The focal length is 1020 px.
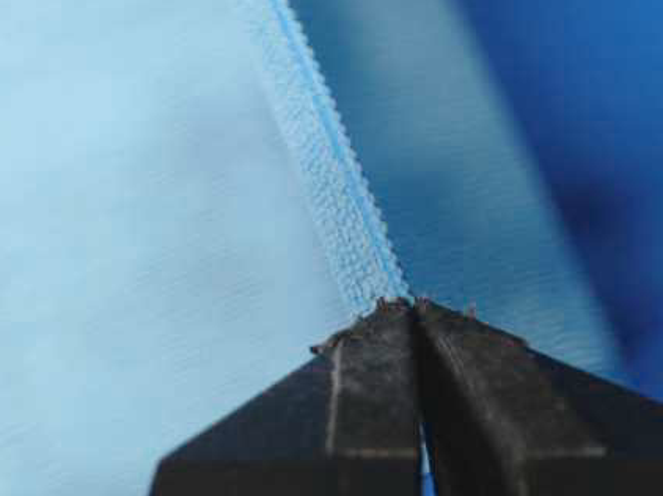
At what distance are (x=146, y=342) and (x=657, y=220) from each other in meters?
0.114

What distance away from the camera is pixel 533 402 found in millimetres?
101

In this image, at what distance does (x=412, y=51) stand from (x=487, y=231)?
1.79 inches

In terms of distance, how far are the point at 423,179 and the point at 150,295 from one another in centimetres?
6.6

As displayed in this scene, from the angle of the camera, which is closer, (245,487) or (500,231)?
(245,487)

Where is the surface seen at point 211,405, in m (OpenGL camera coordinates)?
(-0.025, -0.033, -0.213)

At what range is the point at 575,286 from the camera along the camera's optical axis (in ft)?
0.733

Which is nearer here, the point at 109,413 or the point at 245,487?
the point at 245,487

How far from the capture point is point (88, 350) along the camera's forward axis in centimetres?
21.9

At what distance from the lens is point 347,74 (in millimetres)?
237

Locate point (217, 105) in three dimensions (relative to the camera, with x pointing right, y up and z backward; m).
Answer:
(-0.025, 0.031, -0.224)

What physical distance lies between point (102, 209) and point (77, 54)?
37 mm

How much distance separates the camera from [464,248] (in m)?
0.227

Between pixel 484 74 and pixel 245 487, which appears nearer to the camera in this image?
pixel 245 487

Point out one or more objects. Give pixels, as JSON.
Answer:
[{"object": "hem", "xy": [316, 131]}]

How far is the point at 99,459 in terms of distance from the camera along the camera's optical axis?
21.5 cm

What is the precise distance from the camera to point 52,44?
0.233 meters

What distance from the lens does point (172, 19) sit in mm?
229
